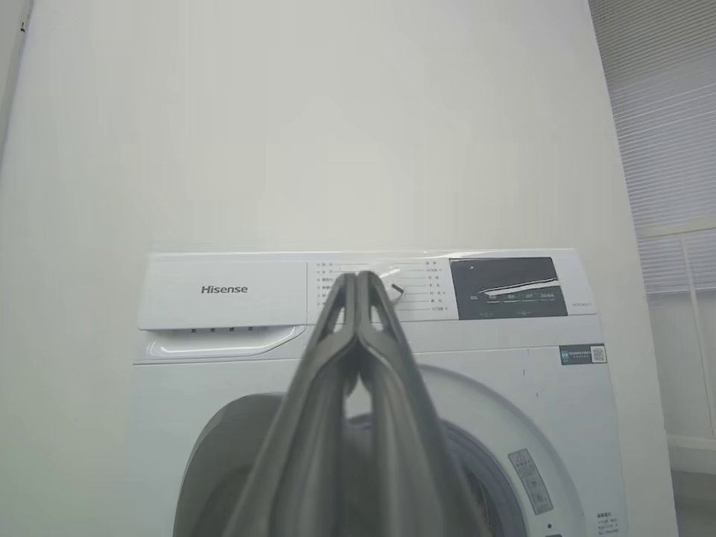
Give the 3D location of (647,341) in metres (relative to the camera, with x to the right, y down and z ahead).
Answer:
(0.925, 0.237, 1.118)

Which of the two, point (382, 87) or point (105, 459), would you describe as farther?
point (382, 87)

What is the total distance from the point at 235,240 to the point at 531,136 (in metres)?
1.033

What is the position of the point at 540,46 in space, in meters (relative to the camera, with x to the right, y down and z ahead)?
(0.677, -0.828, 1.290)

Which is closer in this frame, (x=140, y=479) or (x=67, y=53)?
(x=140, y=479)

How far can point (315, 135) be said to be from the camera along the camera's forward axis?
1.148m

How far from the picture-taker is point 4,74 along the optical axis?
1.070 metres

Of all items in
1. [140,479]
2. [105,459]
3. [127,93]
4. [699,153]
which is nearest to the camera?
[140,479]

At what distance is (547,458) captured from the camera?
456 mm

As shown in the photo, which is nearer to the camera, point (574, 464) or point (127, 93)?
point (574, 464)

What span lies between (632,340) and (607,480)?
2.899 ft

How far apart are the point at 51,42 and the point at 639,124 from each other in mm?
2338

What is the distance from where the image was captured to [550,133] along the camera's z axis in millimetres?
1226

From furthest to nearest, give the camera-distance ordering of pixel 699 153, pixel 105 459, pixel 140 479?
pixel 699 153
pixel 105 459
pixel 140 479

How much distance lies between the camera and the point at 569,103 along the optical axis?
1256 millimetres

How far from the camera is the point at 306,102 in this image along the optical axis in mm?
1164

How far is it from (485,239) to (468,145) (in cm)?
32.5

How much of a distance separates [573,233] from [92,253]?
1457 mm

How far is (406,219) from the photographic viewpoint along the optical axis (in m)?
1.126

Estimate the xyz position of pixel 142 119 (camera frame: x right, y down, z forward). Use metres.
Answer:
(-0.657, -0.454, 1.113)

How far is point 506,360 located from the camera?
1.521 ft

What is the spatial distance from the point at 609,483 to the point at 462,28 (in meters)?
1.414

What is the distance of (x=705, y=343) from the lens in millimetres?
1461
